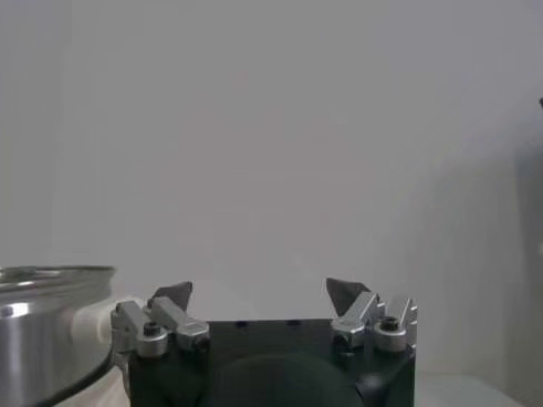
<question>Next, the distance between the spot at pixel (52, 77) and the spot at pixel (452, 305).
[A] 82 cm
[B] 170 cm
[C] 356 cm</question>
<answer>A</answer>
<question>quick q: the spot at pixel (196, 338) farther from cam than the spot at pixel (52, 77)?
[A] Yes
[B] No</question>
<answer>B</answer>
<question>Is the separation between the spot at pixel (462, 206) and the camera under 30 cm?
[A] Yes
[B] No</question>
<answer>B</answer>
<question>Let me know the depth of the spot at pixel (452, 305).
[A] 63 cm
[B] 43 cm</question>
<answer>A</answer>
<question>In this picture, how far from the camera is the spot at pixel (286, 96)?
[A] 170 cm
[B] 105 cm
[C] 65 cm</question>
<answer>C</answer>
